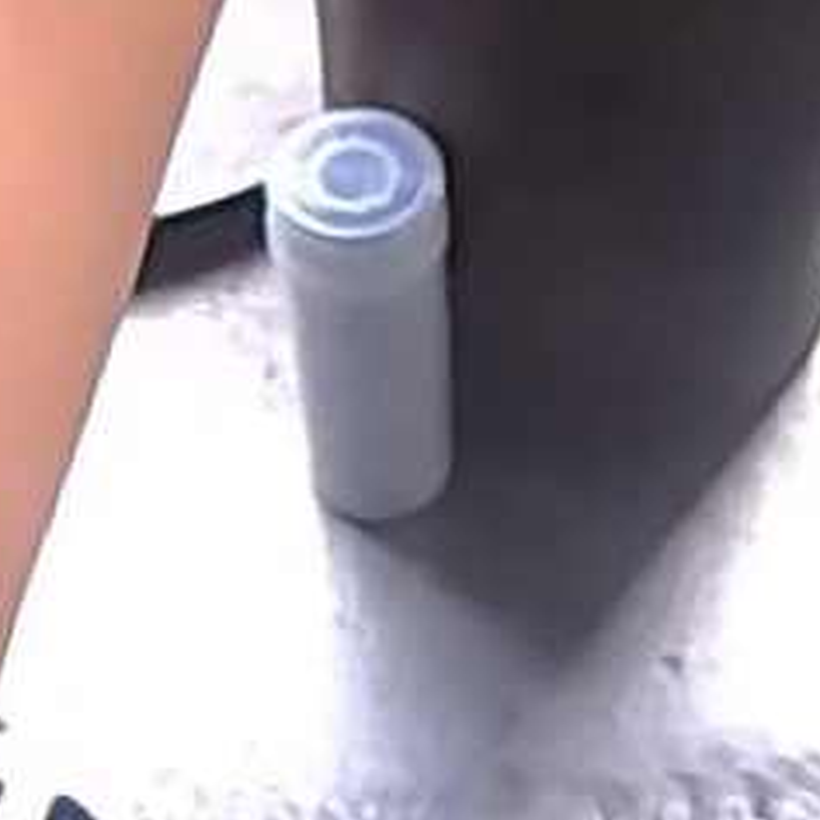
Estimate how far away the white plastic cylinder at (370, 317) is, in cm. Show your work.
Edges: (355, 109), (363, 526)
Actual span ≈ 9.9 cm
Span in pixels = √((363 − 355)² + (526 − 109)²) = 417 px
Focal length ≈ 2460 px
Distance = focal length × actual span ÷ span in pixels = 2460 × 9.9 ÷ 417 = 58.4 cm
